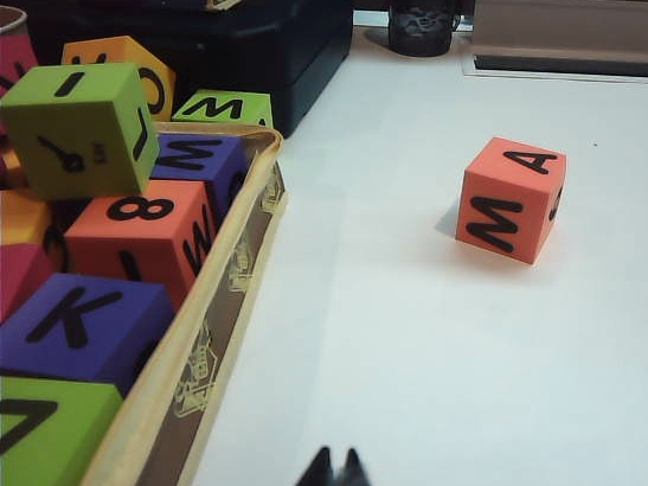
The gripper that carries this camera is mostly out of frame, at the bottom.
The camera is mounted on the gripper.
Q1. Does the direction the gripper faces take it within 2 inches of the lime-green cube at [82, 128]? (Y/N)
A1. N.

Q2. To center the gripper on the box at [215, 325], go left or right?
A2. Confirmed: left.

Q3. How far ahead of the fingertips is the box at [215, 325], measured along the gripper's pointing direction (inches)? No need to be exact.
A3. Estimated 5 inches.

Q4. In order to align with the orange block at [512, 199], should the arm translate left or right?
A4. Right, I think.

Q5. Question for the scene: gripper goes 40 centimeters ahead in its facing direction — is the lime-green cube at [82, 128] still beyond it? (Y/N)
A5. N.

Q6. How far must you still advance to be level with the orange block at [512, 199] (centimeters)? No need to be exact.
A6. Estimated 22 centimeters.

